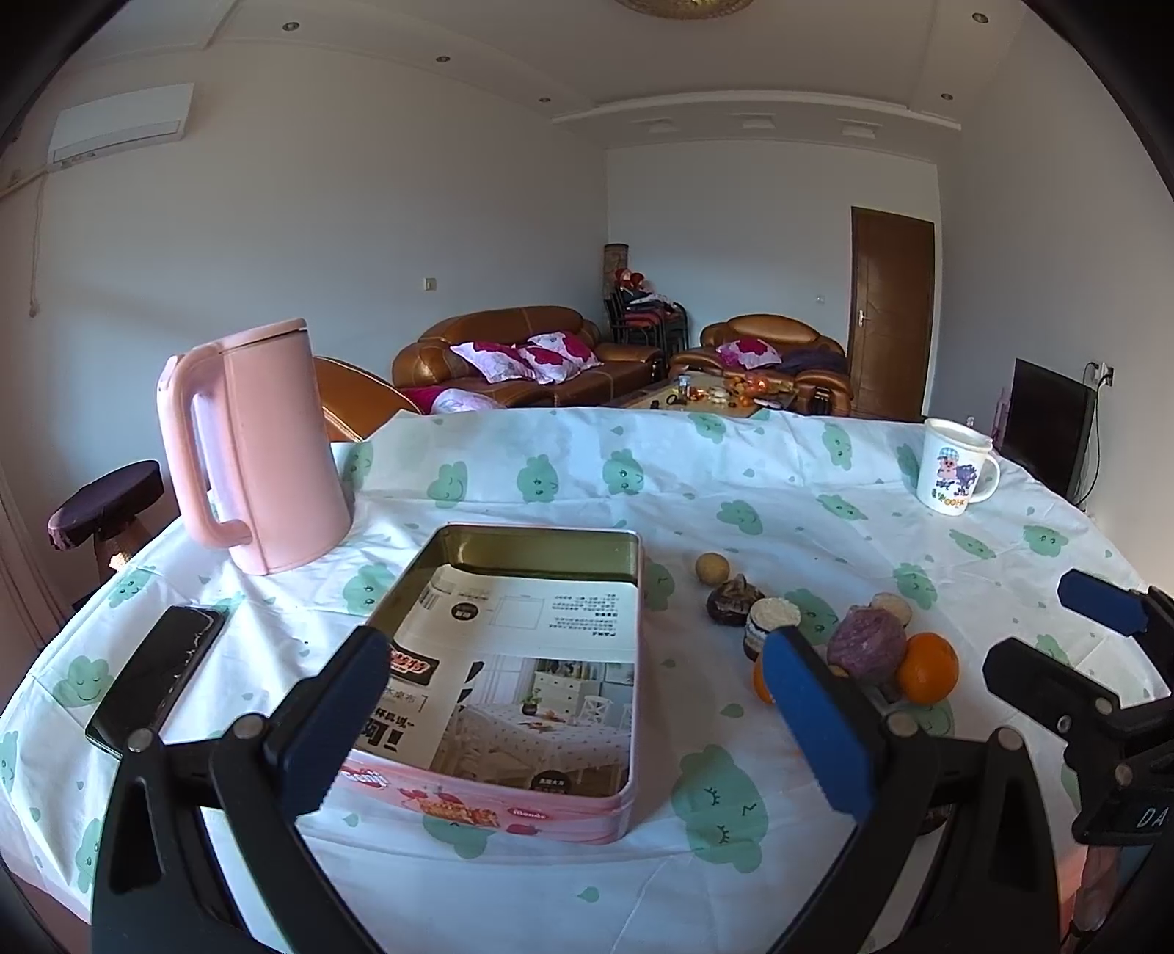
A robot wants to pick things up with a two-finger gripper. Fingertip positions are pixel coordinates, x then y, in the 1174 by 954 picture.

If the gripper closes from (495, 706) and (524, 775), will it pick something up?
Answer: No

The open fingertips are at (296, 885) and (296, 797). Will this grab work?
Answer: No

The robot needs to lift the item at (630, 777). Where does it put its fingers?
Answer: [[517, 780], [546, 864]]

